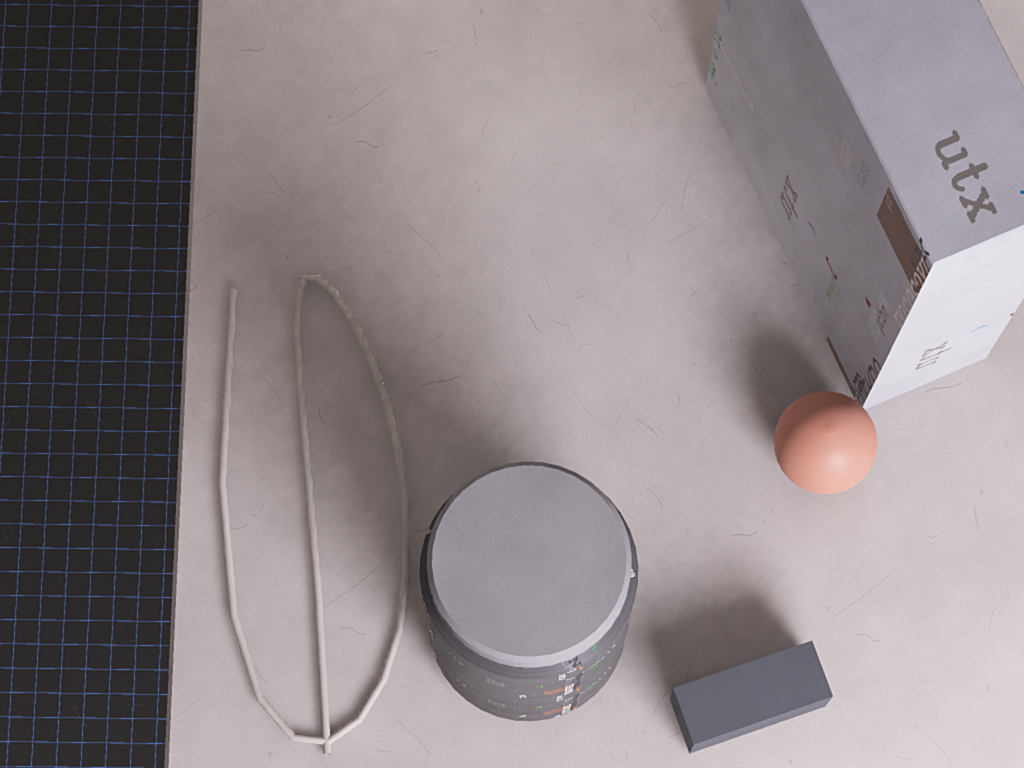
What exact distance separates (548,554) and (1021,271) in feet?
0.68

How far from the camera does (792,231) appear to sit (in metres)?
1.16

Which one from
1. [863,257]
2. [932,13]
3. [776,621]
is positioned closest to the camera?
[932,13]

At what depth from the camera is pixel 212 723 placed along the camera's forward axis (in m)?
1.14

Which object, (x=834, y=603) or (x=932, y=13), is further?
(x=834, y=603)

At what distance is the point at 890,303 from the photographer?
3.454 ft

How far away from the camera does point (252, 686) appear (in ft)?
3.76

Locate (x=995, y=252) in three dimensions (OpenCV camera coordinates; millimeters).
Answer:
(173, -47, 996)

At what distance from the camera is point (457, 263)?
1.19 metres

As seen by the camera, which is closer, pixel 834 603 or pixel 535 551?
pixel 535 551

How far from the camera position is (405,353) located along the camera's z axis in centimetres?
118.4

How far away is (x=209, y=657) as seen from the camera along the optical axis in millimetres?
1151

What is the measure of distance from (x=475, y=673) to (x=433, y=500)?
135mm

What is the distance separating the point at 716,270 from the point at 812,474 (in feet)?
0.36

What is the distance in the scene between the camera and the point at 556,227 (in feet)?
3.93

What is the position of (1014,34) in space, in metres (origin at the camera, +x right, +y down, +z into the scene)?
(0.221, -0.153, 1.221)

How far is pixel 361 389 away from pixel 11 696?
0.79m

